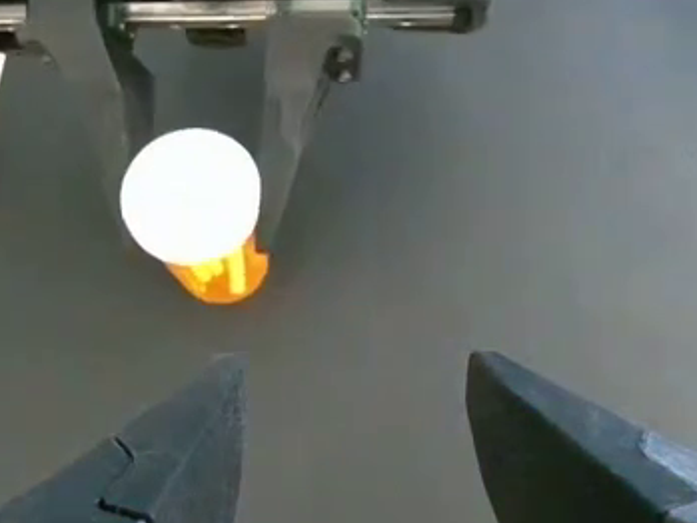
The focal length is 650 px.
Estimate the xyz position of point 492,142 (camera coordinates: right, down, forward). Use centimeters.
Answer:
(6.4, -5.3, 29.6)

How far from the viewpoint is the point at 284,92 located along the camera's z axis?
0.21 m

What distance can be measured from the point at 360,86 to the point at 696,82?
15.5 cm

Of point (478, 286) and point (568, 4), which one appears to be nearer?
point (478, 286)

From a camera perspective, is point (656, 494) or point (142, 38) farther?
point (142, 38)

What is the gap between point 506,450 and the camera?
91 millimetres

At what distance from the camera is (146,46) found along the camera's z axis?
0.31 m

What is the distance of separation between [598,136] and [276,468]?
0.658ft

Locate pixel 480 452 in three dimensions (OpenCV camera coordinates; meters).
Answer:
(0.020, 0.030, 0.102)

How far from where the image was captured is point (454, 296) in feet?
0.89

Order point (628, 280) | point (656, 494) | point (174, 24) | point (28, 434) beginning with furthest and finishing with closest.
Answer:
point (628, 280) > point (28, 434) > point (174, 24) > point (656, 494)

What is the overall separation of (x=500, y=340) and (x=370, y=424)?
0.205 feet

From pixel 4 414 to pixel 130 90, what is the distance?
0.452 ft

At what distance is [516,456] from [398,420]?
16.9 cm

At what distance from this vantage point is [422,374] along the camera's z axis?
260 millimetres

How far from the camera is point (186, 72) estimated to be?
305 millimetres

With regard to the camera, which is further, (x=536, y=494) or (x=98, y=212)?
(x=98, y=212)

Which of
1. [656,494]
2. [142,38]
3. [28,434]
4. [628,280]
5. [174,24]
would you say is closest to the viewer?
[656,494]

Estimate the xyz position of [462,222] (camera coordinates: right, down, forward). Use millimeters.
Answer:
(48, -17, 282)

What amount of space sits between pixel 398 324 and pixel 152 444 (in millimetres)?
200

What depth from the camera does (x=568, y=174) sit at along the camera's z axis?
291 millimetres

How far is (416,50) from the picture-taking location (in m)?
0.31

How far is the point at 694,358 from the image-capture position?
0.27m
